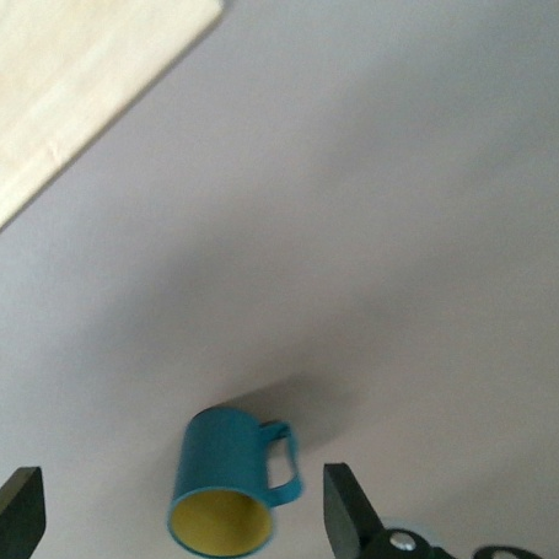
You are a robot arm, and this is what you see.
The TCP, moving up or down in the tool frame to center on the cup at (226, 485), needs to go 9 cm down.
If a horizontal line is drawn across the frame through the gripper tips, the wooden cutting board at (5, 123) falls above it.
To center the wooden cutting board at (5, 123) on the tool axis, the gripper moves 13 cm left and 16 cm up.
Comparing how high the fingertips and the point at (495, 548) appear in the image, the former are higher.
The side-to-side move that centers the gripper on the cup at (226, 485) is 2 cm right.
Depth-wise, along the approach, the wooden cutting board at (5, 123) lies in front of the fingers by 18 cm.
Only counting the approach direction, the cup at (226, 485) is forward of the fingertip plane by 16 cm.
